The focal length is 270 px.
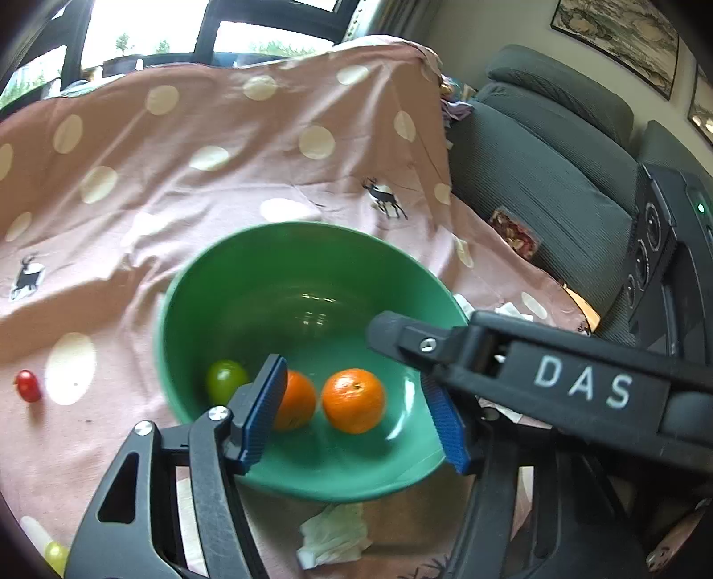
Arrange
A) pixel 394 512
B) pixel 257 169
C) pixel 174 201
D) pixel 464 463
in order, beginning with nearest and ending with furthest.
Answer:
pixel 464 463, pixel 394 512, pixel 174 201, pixel 257 169

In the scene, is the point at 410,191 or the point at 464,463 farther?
the point at 410,191

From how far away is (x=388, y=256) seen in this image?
0.230m

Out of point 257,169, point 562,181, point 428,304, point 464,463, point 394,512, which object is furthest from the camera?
point 562,181

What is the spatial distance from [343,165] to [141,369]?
1.452ft

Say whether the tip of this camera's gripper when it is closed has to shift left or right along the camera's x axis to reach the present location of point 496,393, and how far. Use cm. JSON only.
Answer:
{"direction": "right", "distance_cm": 2.7}

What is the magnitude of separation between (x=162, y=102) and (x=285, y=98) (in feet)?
0.791

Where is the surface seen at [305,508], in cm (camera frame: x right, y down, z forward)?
(-3.3, 13.7, 13.1)

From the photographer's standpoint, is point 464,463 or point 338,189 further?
point 338,189

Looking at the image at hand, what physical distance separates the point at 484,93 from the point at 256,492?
3.609ft

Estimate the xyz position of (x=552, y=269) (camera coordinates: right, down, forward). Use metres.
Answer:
(0.425, -0.049, 0.486)

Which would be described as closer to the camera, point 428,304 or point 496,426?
point 496,426

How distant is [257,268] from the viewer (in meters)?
0.209

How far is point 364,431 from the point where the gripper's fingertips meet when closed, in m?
0.073

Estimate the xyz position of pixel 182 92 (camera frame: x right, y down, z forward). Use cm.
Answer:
(-32.1, -36.4, 32.1)

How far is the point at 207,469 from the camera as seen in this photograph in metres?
0.051

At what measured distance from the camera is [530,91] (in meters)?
0.575

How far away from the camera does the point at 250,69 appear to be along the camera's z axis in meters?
0.388

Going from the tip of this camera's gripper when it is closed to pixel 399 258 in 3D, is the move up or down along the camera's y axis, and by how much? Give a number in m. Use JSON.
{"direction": "up", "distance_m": 0.063}

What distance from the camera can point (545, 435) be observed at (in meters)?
0.064

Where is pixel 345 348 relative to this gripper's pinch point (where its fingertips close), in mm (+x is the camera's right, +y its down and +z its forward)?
(-10, 14, 102)

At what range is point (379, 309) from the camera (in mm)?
247

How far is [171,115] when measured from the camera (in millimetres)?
318

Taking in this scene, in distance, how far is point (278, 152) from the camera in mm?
424

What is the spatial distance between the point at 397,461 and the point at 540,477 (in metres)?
0.120

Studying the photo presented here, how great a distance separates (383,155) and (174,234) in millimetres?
392
